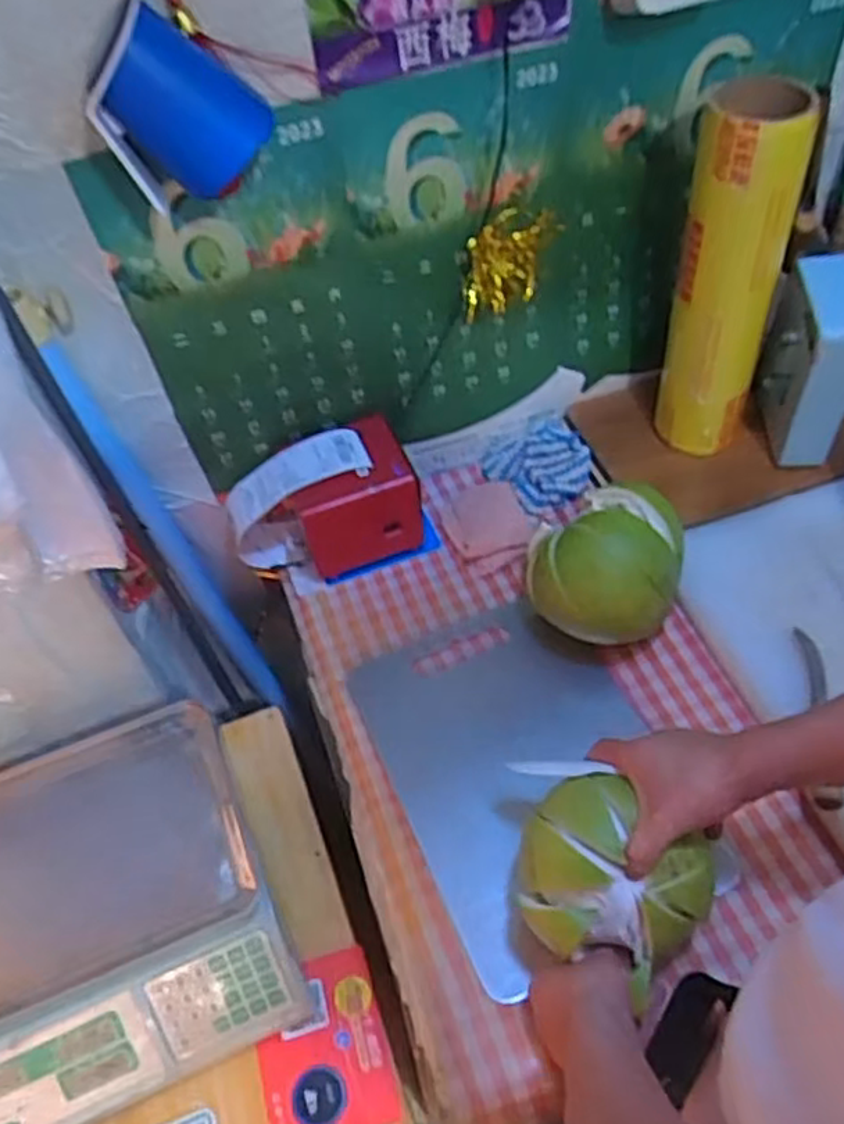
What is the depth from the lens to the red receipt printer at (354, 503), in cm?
92.3
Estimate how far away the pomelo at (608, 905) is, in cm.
65.3
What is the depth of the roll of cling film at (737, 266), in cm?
84.0
